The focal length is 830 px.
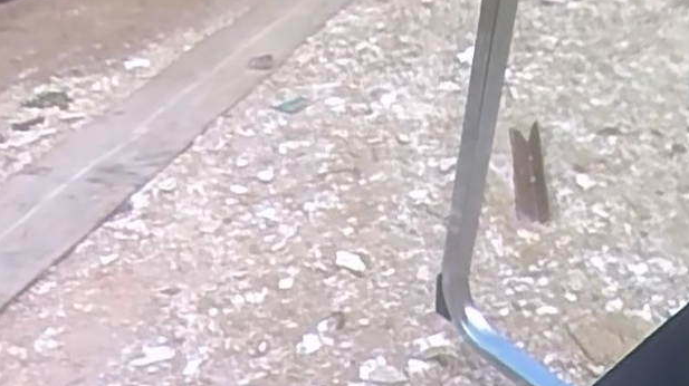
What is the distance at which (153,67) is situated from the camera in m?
2.144

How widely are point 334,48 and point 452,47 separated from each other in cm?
29.3

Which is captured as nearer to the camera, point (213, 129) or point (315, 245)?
point (315, 245)

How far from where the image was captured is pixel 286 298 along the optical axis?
1203 mm

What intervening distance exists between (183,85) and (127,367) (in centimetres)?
99.1

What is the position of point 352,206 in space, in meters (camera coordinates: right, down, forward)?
(0.013, 0.023, 1.379)

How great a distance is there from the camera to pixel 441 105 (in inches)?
66.31

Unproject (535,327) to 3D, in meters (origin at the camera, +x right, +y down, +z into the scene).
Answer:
(0.242, 0.171, 1.052)

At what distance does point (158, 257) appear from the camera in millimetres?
1340

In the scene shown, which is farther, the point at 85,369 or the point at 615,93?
the point at 615,93

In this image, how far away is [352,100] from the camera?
1.763 metres

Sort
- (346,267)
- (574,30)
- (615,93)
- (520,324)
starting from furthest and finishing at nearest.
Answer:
(574,30) > (615,93) > (346,267) > (520,324)

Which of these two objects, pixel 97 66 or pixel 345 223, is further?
pixel 97 66

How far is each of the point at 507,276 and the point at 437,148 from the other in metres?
0.409

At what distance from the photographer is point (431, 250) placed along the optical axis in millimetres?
1250

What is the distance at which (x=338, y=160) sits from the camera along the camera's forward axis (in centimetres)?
153.7

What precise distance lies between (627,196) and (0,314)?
0.988 meters

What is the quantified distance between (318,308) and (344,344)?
87 millimetres

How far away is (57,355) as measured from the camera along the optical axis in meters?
1.141

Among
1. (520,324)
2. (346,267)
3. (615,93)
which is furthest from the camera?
(615,93)

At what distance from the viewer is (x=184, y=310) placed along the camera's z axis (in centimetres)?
119.5

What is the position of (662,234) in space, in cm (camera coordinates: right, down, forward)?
(47.3, 6.2, 123.3)

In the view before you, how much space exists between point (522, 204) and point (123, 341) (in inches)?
25.41
